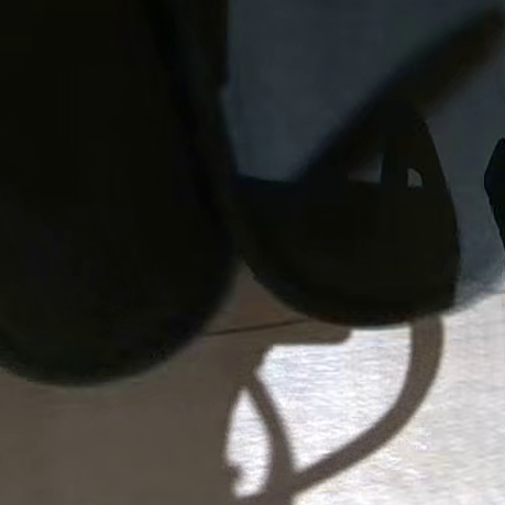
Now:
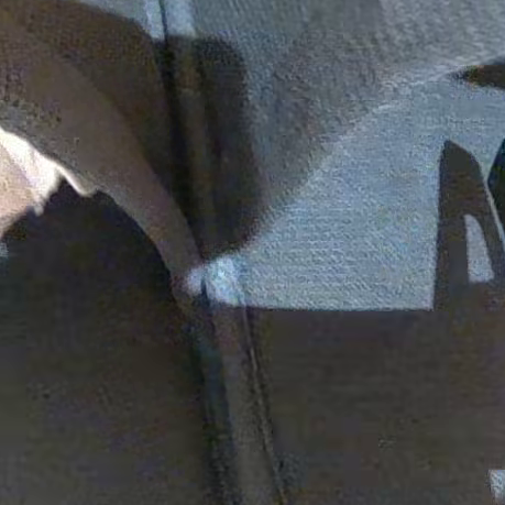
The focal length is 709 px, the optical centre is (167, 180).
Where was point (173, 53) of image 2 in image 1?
out of view
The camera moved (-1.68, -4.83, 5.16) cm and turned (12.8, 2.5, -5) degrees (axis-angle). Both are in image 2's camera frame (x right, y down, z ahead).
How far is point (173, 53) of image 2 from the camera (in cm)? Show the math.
Same point in image 1: out of view, so can't triangulate
Estimated depth ≈ 12.1 cm
